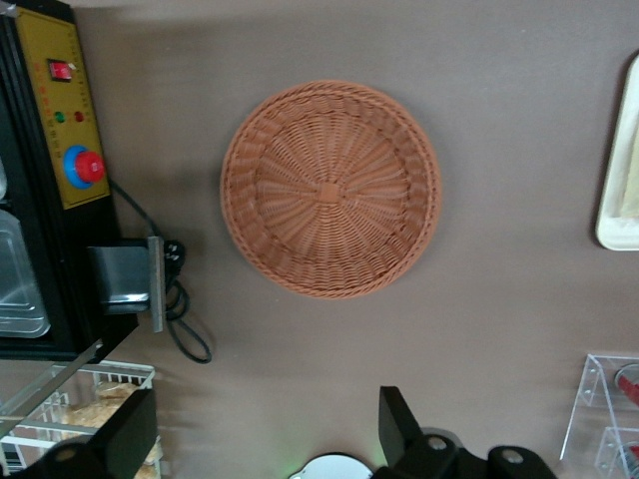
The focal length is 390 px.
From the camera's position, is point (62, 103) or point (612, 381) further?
point (612, 381)

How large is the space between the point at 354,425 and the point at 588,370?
397mm

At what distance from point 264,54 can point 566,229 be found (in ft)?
1.595

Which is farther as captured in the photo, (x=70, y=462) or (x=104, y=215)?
(x=104, y=215)

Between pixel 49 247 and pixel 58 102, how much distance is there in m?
0.183

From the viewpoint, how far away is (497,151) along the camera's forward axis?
52.4 centimetres

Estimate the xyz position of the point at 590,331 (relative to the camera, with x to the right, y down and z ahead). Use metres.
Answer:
(0.416, 0.136, 0.596)

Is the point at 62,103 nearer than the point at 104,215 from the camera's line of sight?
Yes

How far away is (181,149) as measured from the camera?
566 mm

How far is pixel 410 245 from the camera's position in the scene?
53.0cm

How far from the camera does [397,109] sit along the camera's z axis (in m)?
0.467

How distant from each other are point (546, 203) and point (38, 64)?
0.670m

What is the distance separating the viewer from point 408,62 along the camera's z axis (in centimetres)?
50.0

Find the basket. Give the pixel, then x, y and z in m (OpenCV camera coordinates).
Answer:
(329, 189), at (0.011, -0.077, 0.543)

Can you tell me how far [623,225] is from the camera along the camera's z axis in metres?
0.535

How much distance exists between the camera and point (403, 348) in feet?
2.092

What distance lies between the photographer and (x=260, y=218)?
1.866 feet

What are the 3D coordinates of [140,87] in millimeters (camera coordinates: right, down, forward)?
(-257, -222, 543)
